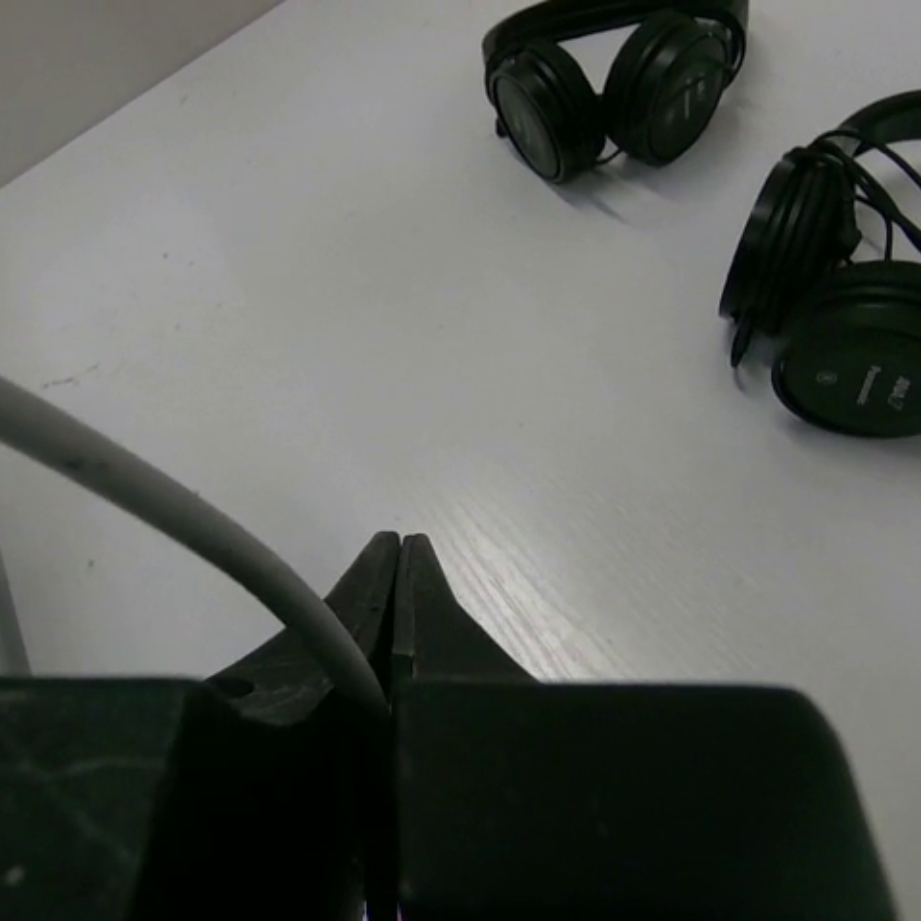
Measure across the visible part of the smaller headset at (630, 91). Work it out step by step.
Real span ≈ 12.3 cm
Edge pixels: (488, 91), (722, 91)
Apparent span = 722 - 488 = 234 px
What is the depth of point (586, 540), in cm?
30.9
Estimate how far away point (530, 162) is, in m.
0.427
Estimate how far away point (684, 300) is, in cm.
35.6
